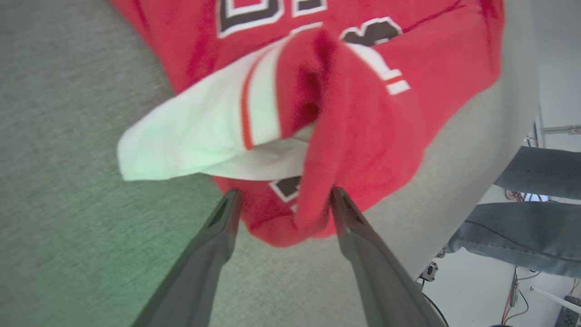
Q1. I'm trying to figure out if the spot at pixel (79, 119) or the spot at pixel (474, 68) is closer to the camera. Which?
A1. the spot at pixel (79, 119)

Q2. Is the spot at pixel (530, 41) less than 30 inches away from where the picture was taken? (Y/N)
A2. Y

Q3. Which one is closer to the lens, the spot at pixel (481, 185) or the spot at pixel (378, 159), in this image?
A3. the spot at pixel (378, 159)

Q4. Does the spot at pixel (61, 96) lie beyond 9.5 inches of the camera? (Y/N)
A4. N

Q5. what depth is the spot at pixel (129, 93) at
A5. 4.3 inches

